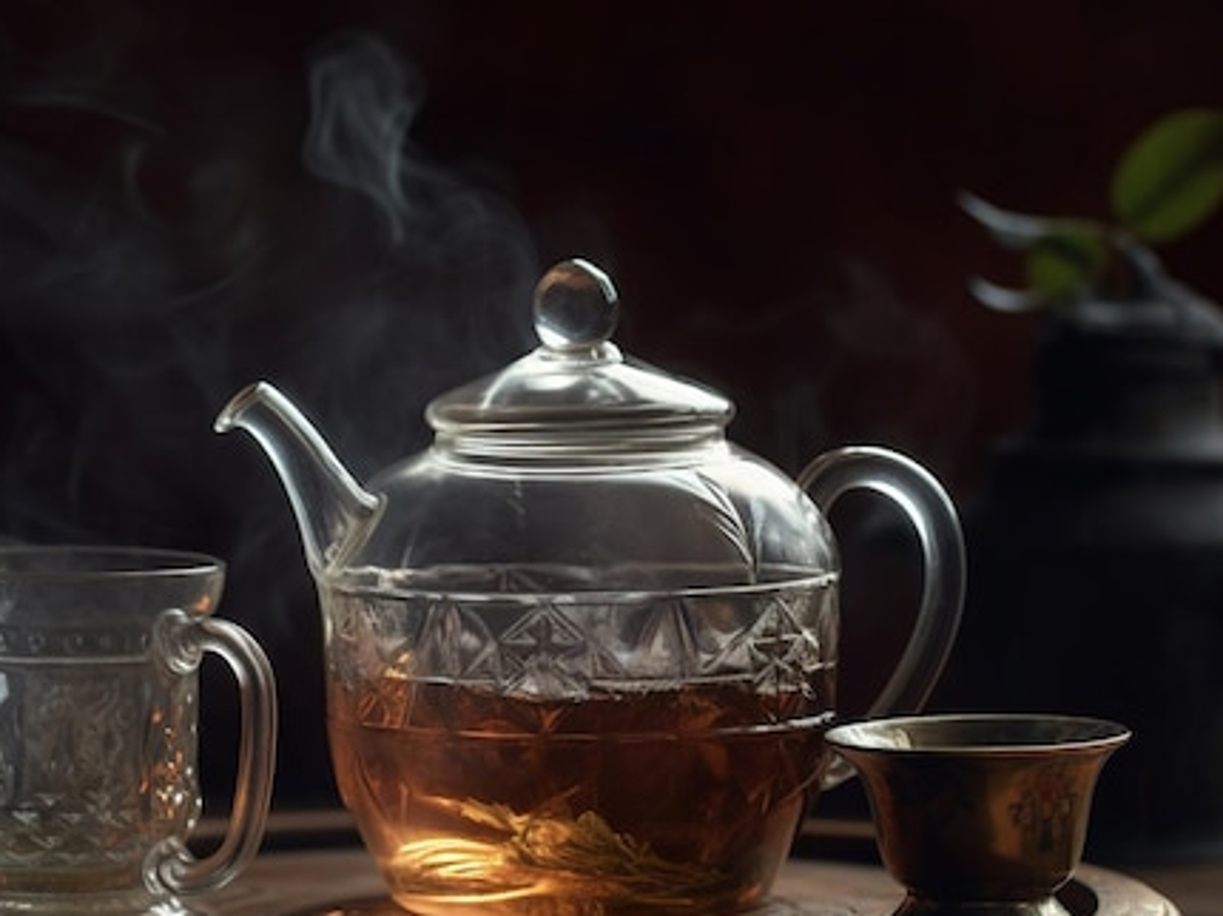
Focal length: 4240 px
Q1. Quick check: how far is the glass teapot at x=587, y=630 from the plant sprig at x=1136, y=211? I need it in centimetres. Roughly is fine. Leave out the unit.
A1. 38

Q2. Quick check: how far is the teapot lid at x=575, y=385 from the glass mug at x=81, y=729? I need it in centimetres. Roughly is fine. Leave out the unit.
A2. 16

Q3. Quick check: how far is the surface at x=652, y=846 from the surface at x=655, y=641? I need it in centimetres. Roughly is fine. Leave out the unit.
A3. 5

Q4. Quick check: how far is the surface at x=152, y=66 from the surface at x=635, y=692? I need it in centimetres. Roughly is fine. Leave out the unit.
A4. 46

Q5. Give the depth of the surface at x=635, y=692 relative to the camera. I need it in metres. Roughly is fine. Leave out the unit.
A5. 1.08

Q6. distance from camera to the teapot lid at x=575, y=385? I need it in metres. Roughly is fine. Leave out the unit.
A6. 1.12

